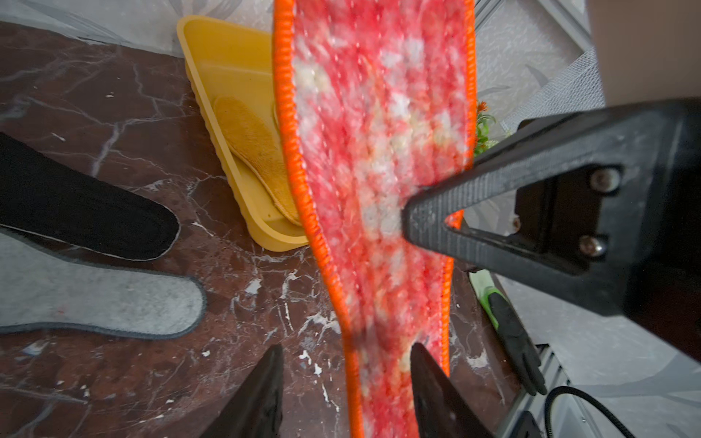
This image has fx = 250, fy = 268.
[request] If the gripper stays perfectly still, does the black insole at pixel (57, 204) have to move to the right to line up with it? Return a boolean.
[reply] true
[request] Would shifting the grey felt insole at pixel (57, 292) to the right be the way to align it with the stationary gripper? Return a boolean.
[reply] true
[request] Hey, in this wrist-cam shot, is the black insole at pixel (57, 204) down or up from the grey felt insole at pixel (57, 292)?
[reply] up
[request] Would 0.07 m of travel straight ahead put the fingertips further forward than the grey felt insole at pixel (57, 292)? Return a boolean.
[reply] false
